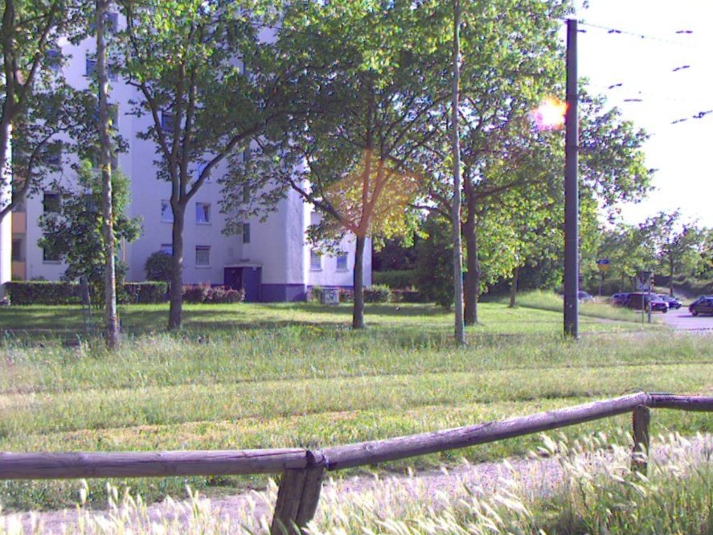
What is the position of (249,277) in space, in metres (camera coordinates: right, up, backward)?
(-7.08, -0.67, -51.85)

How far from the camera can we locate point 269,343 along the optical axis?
13735 mm

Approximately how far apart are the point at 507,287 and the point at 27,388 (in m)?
50.2

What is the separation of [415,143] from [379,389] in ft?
97.7

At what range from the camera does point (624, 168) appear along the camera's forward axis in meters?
33.1

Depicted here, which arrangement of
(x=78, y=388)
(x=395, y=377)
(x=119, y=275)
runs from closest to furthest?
(x=78, y=388)
(x=395, y=377)
(x=119, y=275)

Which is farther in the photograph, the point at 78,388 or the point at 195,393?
the point at 78,388

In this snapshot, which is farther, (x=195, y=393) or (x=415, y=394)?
(x=415, y=394)

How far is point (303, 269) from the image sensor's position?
5823cm

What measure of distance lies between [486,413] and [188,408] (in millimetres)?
3127

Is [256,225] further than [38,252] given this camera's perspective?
Yes

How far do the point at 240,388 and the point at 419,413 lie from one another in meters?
2.67

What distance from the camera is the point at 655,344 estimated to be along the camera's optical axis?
19171mm

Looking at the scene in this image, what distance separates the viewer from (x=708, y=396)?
5477mm

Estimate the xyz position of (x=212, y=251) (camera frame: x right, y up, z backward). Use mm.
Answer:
(-9750, 1019, -52674)

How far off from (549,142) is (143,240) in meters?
27.6

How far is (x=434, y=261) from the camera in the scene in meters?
51.1

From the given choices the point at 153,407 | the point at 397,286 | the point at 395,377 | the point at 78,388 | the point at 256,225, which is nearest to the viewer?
the point at 153,407

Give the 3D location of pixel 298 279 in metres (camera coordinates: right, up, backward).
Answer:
(-3.92, -0.79, -52.52)

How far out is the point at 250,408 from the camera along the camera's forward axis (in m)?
8.67

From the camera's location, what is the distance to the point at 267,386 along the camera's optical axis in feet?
32.1

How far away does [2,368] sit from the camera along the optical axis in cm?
1075

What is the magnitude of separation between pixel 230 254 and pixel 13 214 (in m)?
15.4
